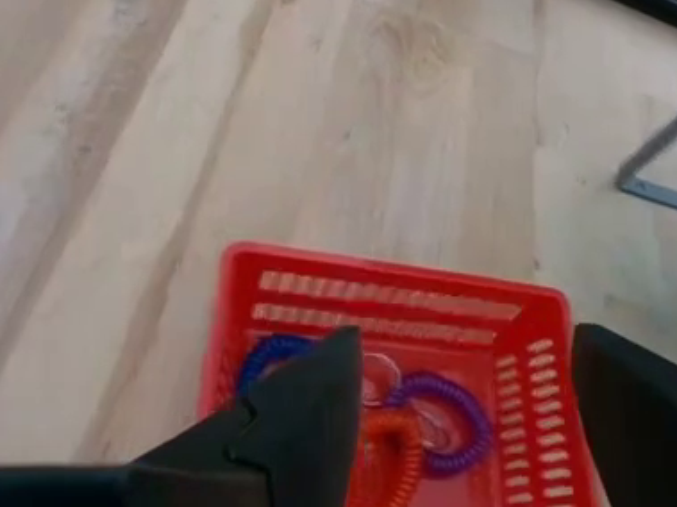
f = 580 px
The off-center distance of the red basket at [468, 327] from the gripper centerline is 17 mm right.
The fingertips would come level with the red basket after a forward move of 152 mm.
